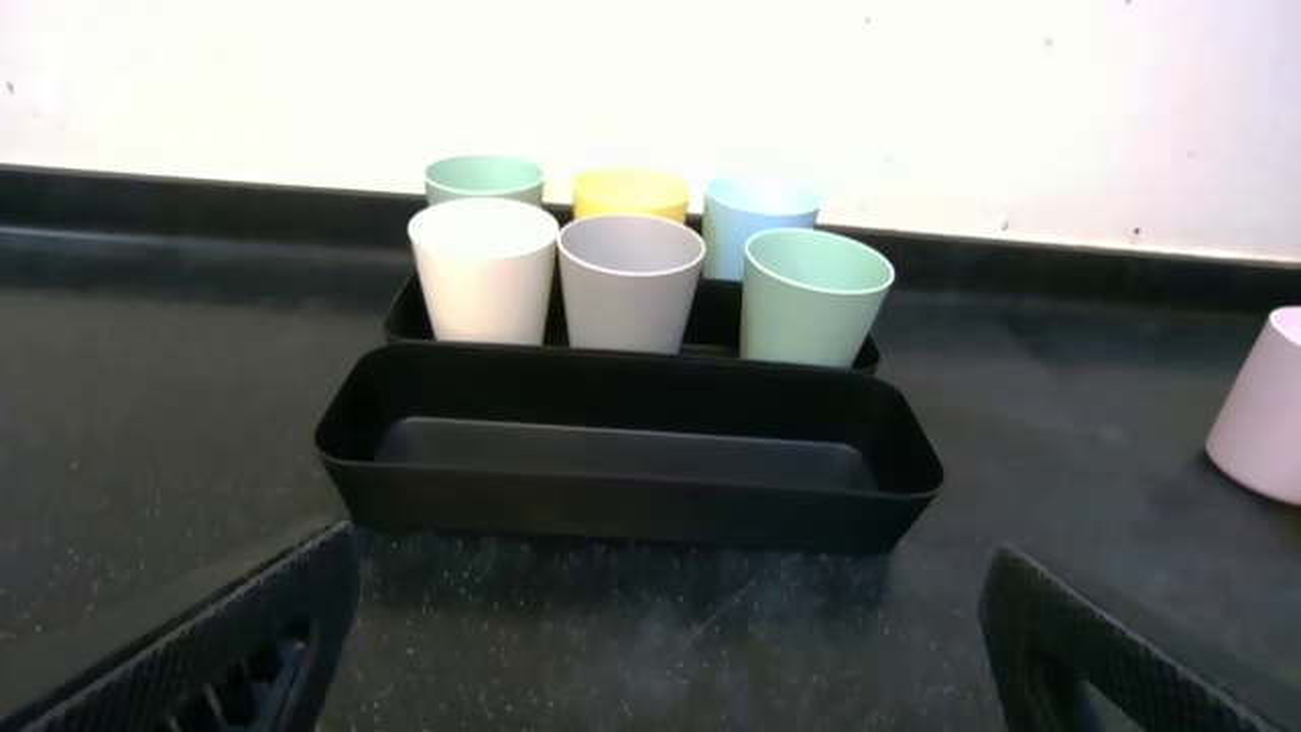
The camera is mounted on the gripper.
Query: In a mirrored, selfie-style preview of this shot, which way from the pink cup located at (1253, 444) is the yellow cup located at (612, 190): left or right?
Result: Right.
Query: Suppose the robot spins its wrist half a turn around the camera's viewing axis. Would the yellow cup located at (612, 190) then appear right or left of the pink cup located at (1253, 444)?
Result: Right.
